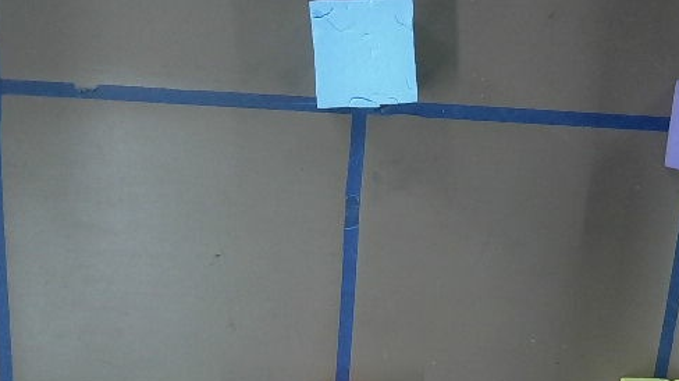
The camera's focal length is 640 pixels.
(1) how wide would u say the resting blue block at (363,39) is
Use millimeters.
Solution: That'd be about 57 mm.
